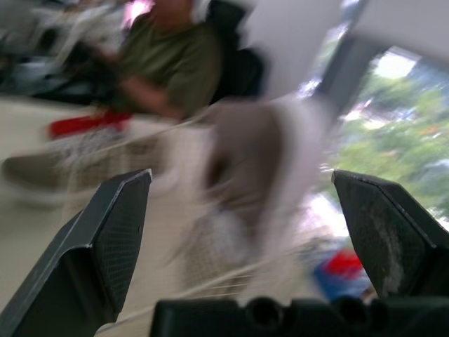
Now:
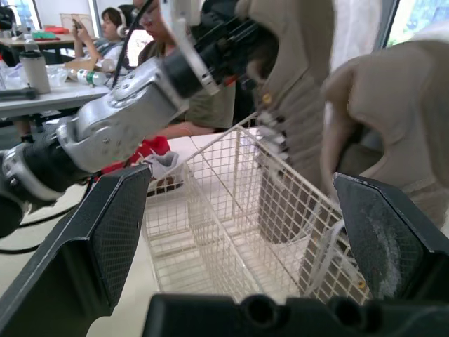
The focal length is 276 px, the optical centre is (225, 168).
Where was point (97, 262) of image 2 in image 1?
on the gripper
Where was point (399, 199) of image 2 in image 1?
on the gripper
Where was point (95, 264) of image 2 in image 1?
on the gripper
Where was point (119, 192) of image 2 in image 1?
on the gripper
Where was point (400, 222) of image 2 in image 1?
on the gripper
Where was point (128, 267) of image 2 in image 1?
on the gripper
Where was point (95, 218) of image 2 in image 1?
on the gripper
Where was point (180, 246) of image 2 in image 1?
hidden
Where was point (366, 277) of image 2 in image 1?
on the gripper
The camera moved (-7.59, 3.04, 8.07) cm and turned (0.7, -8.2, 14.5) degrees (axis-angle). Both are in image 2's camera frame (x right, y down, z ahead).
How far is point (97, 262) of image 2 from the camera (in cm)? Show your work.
Same point in image 1: it moves with the camera, so can't triangulate
Depth: about 6.2 cm
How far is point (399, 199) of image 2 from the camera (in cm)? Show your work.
Same point in image 1: it moves with the camera, so can't triangulate
Depth: about 7.3 cm
